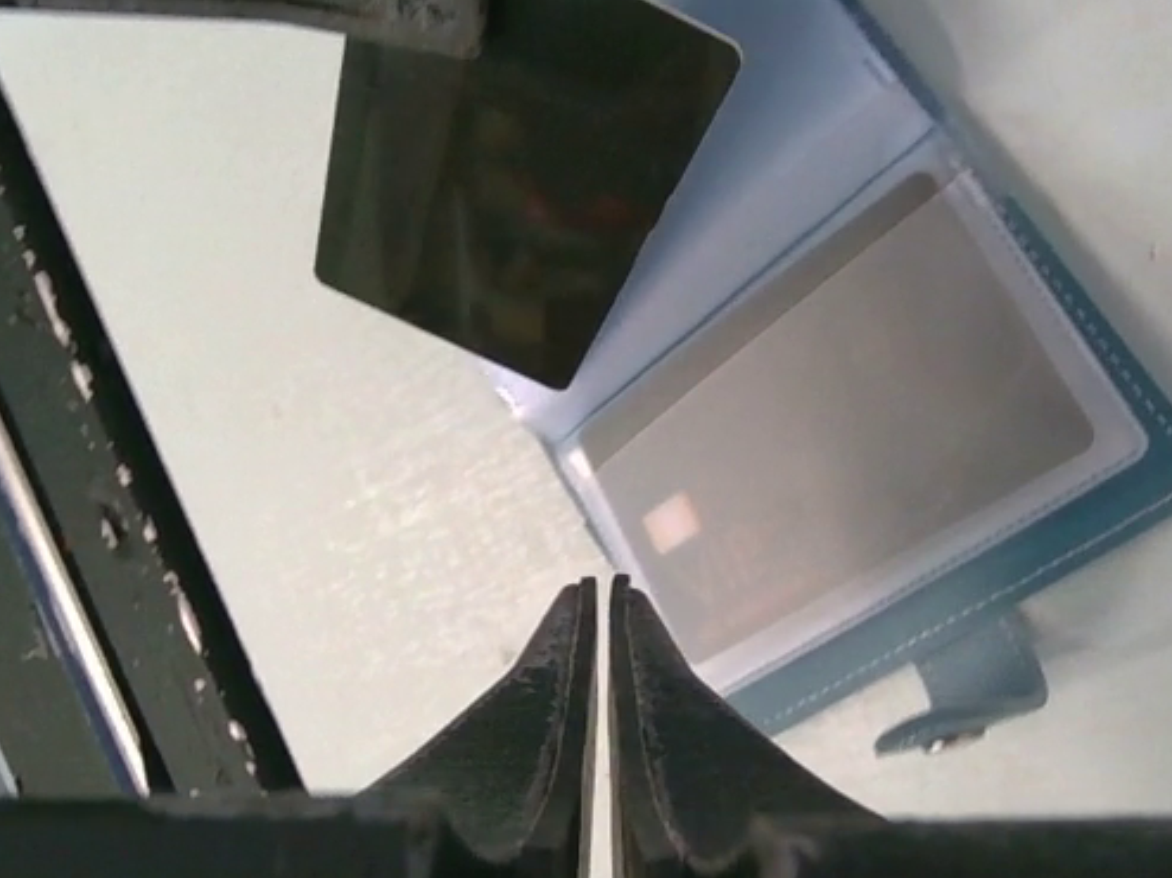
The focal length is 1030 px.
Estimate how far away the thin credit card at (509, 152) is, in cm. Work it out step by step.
Real size: about 5.3 cm
Edge pixels: (343, 67), (653, 227)
Apparent size = sqrt((653 - 343)^2 + (227 - 67)^2) = 349 px
Depth = focal length * real size / apparent size = 1030 * 5.3 / 349 = 15.6 cm
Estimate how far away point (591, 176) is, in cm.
15.9
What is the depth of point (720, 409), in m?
0.190
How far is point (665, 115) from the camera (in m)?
0.150
